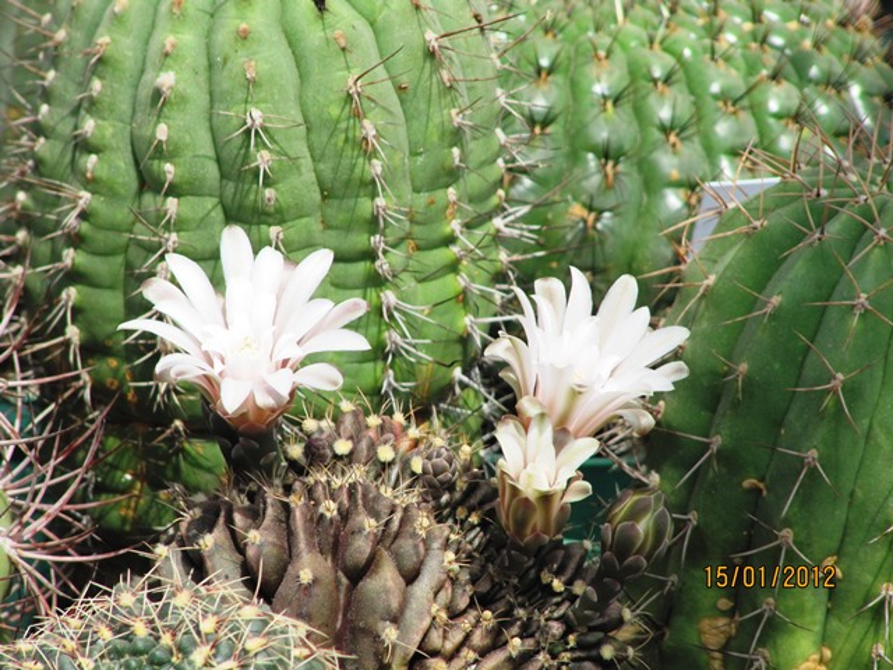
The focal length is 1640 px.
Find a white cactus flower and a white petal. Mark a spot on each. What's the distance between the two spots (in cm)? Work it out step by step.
White cactus flower: at (250, 330), depth ≈ 35.2 cm
White petal: at (196, 288), depth ≈ 35.9 cm
Gap across the image ≈ 1.6 cm
Depth gap = 35.9 - 35.2 = 0.7 cm
Distance = √(gap across the image² + depth gap²) = √(1.6² + 0.7²) = 1.7 cm
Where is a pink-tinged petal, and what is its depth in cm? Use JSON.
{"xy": [166, 334], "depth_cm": 34.2}
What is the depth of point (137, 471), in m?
0.424
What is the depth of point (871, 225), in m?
0.364
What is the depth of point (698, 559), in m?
0.381
